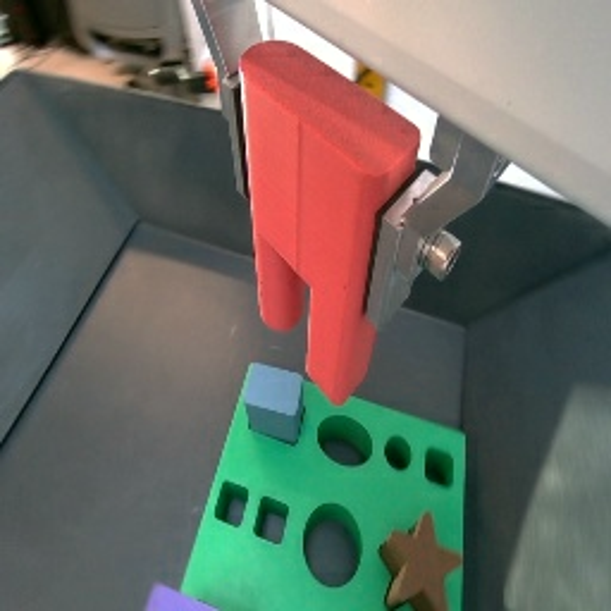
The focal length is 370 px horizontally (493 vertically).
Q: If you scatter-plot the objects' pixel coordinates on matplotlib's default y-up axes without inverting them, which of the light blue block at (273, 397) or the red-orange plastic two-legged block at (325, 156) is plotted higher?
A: The light blue block
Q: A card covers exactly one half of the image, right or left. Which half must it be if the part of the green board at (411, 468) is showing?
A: Left
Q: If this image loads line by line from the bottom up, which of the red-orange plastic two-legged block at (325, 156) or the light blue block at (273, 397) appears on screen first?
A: The light blue block
